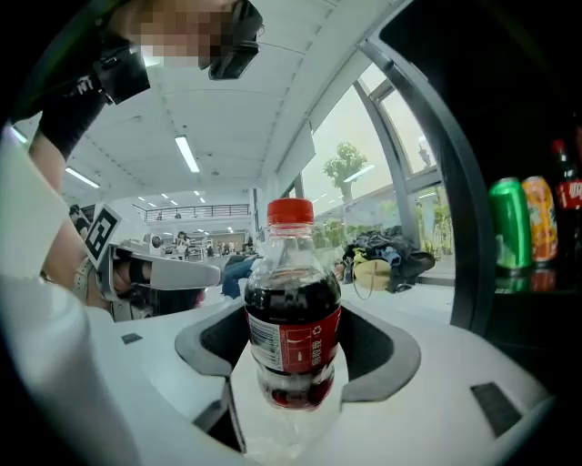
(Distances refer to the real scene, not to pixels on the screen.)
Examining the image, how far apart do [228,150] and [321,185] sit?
2.29 metres

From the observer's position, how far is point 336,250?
1.20m

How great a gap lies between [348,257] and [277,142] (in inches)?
96.07

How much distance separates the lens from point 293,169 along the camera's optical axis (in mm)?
2311

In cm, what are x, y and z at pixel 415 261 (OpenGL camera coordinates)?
(68.2, -15.8, -61.4)

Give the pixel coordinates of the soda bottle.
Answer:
(293, 310)

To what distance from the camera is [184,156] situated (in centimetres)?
197.2

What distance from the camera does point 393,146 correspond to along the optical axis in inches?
29.66

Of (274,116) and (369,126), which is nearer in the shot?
(369,126)

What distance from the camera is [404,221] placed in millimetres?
766

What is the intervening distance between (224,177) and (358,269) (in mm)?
3990

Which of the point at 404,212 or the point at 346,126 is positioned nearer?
the point at 404,212

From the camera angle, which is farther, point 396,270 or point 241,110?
point 241,110

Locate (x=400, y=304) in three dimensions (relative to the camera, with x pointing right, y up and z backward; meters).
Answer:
(0.576, -0.381, -0.579)

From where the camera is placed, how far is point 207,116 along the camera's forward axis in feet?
5.29

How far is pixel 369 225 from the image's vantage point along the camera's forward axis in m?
1.13

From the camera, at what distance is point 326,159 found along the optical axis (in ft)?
5.16

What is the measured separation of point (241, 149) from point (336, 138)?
2.24 metres
